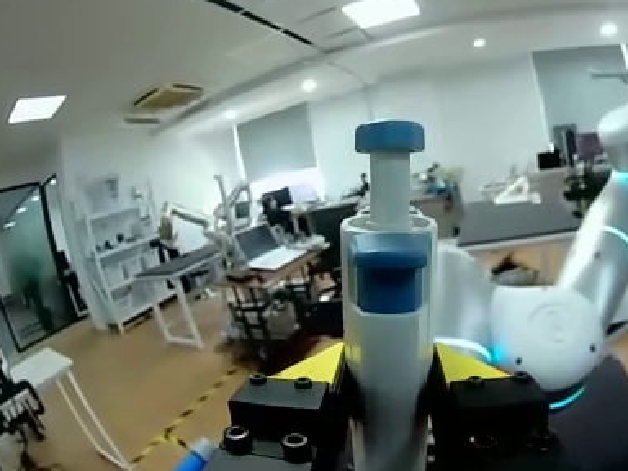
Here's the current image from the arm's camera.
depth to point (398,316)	0.1 metres
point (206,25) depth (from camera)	2.3 metres
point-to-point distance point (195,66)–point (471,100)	3.8 metres
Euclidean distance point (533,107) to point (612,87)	1.4 metres
